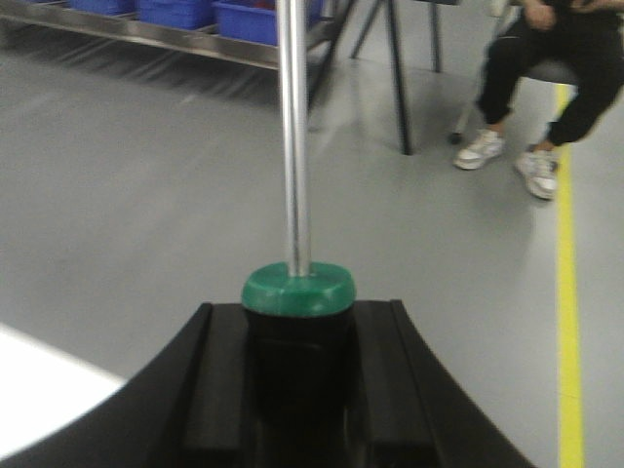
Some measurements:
| the point at (x=593, y=309) depth from viewpoint | 1.55 m |
| the point at (x=190, y=182) camera distance | 2.01 m |
| far object the point at (x=106, y=87) vs the point at (x=344, y=426) | the point at (x=106, y=87) |
| lens-to-point at (x=565, y=266) distance | 1.71 m |
| camera-to-point at (x=519, y=296) distance | 1.58 m |
| the point at (x=549, y=276) z-depth | 1.66 m |
